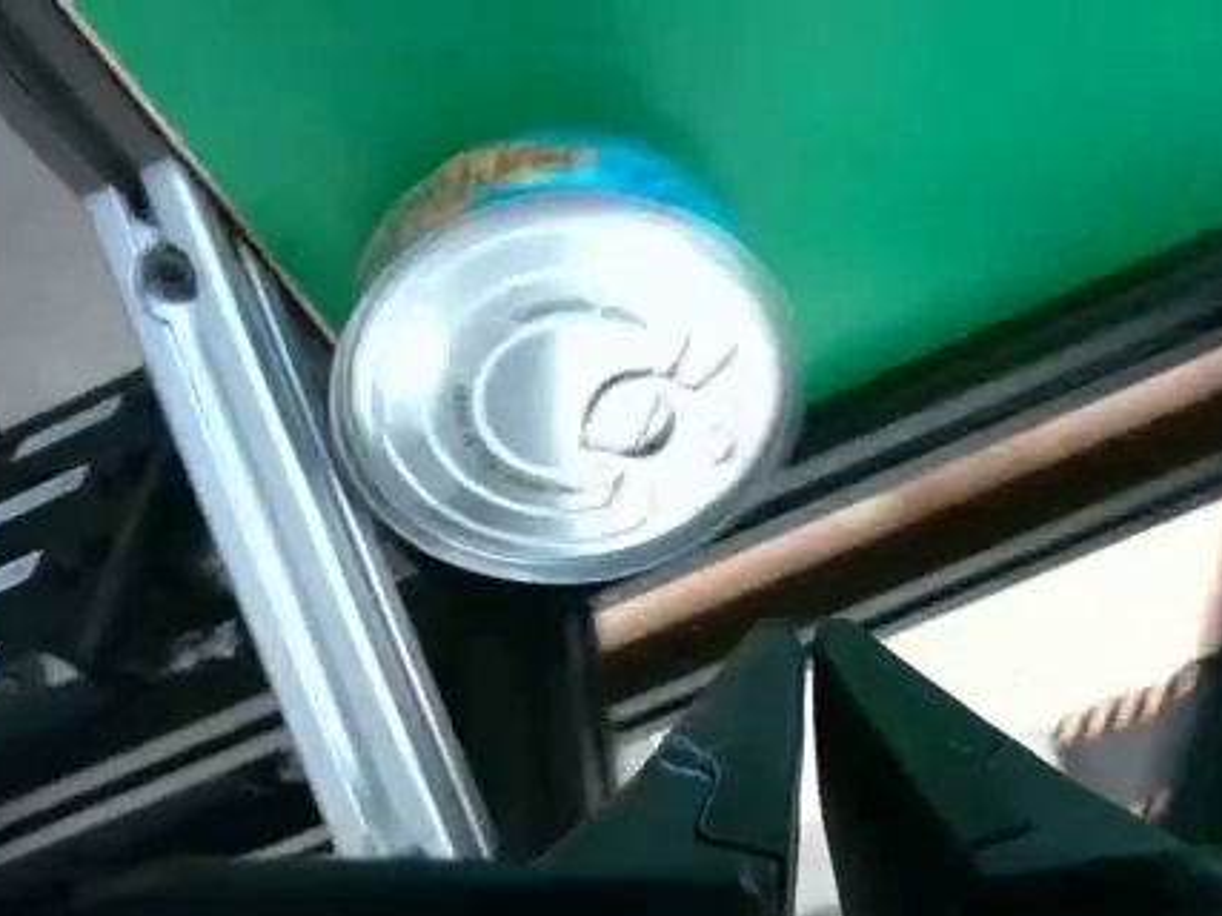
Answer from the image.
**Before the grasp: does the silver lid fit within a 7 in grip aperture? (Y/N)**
Y

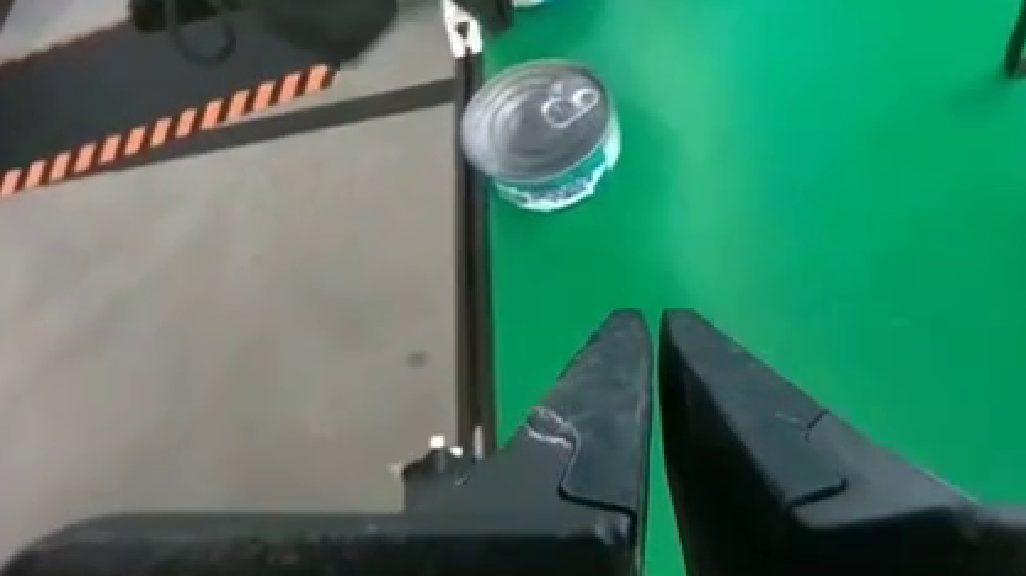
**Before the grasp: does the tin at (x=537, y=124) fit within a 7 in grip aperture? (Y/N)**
Y

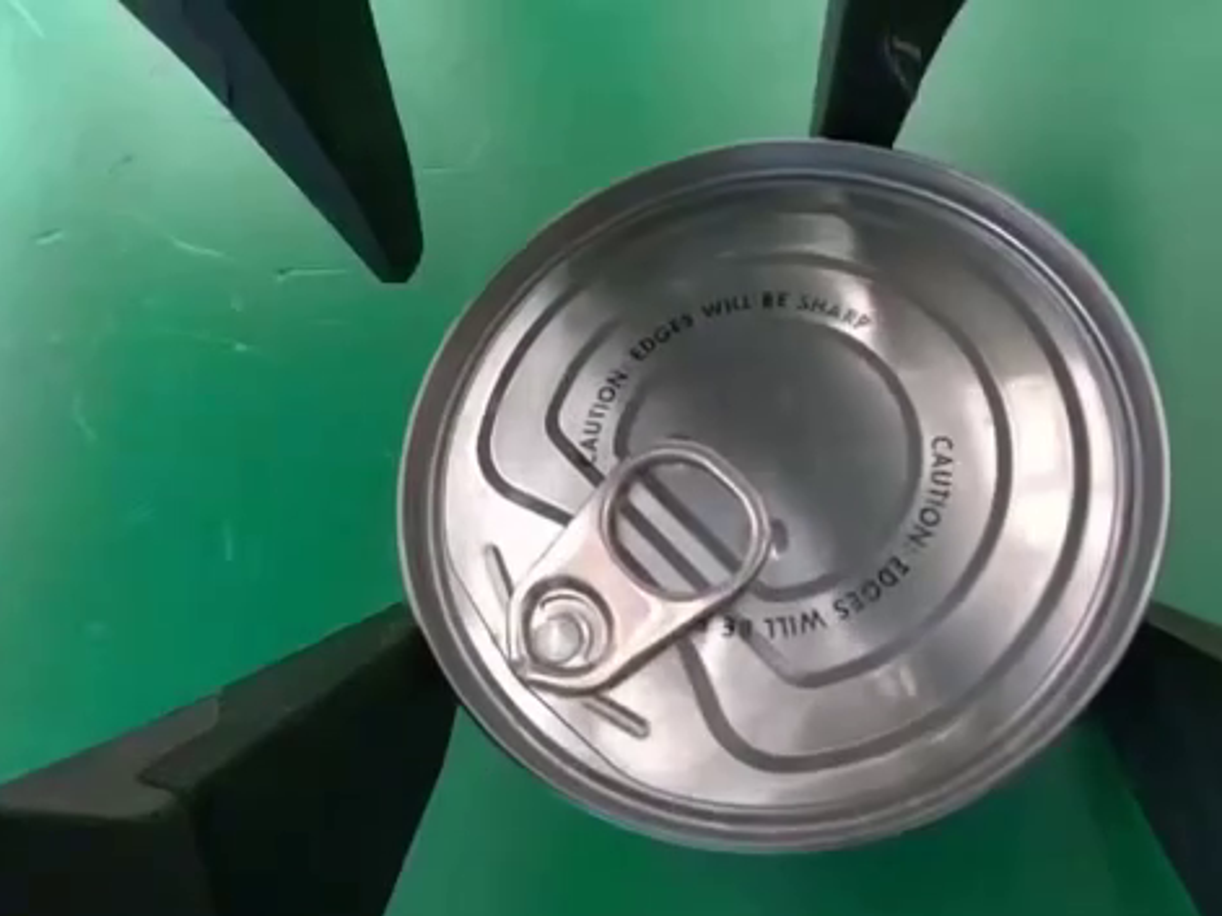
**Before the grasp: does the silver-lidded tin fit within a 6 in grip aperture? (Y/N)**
Y

